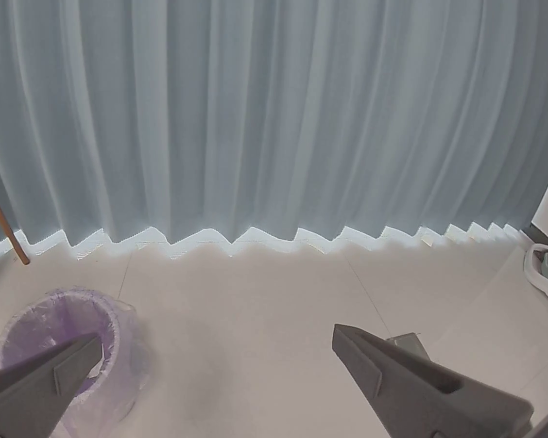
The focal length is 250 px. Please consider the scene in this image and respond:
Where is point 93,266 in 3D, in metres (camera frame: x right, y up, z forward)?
(-0.598, -0.165, 0.696)

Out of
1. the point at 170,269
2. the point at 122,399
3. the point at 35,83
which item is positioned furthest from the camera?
the point at 170,269

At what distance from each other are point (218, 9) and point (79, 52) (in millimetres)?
368

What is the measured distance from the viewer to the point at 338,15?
54.4cm

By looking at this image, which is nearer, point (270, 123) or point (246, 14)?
point (246, 14)

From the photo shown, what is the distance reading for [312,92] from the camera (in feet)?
2.132

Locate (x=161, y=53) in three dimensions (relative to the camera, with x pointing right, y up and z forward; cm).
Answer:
(-25.4, 40.3, 49.2)

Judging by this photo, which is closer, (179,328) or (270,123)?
(179,328)

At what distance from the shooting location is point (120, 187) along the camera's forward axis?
0.692m

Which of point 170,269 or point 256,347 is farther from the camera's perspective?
point 170,269

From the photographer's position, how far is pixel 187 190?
2.521 ft

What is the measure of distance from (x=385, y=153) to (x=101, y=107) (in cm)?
88.2

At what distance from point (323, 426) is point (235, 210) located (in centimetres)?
64.3

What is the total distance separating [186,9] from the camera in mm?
473

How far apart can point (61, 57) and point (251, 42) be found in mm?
536

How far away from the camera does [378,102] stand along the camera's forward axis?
709mm

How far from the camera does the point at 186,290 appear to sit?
0.705 meters

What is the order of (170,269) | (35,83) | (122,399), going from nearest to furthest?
(122,399)
(35,83)
(170,269)

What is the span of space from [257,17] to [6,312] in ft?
3.612

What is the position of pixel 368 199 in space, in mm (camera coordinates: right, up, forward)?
(350, 70, 929)

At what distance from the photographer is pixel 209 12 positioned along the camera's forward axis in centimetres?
51.3

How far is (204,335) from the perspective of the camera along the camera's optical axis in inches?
23.61

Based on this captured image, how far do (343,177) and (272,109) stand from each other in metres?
0.330
